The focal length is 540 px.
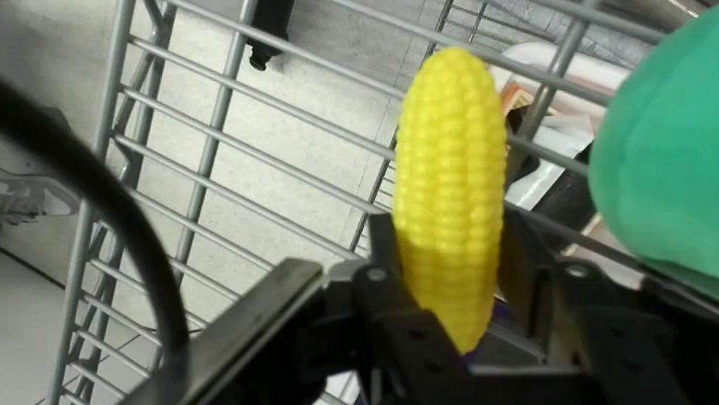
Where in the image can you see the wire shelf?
(100, 143)

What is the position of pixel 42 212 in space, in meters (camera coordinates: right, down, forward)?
(-0.712, 0.021, 1.206)

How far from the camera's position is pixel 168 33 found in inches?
8.77

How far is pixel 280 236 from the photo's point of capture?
1.076 metres

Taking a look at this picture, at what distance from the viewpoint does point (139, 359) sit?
3.900ft

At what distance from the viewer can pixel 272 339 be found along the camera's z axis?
10.0cm

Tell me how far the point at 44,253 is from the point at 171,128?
0.558 m

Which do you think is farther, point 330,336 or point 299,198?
point 299,198

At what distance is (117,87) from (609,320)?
19.0cm

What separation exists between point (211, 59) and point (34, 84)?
0.470m

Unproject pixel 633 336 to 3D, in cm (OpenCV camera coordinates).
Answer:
(4.9, 2.4, 9.7)

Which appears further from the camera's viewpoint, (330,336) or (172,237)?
(172,237)

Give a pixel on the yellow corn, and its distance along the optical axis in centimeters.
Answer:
(450, 151), 15.0 centimeters

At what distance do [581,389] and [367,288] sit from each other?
0.157 feet

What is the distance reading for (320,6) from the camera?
0.922m

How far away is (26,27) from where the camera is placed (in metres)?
1.148

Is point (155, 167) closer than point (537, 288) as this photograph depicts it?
No

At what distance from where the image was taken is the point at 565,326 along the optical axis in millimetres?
102

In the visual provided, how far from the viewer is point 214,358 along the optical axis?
94 millimetres
